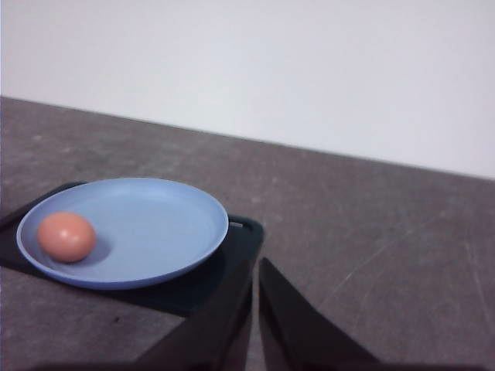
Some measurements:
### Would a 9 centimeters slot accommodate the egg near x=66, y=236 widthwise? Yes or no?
yes

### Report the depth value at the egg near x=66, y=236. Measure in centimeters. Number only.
30.4

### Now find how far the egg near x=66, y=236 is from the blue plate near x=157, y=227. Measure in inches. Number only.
4.0

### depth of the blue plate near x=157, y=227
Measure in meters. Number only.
0.391

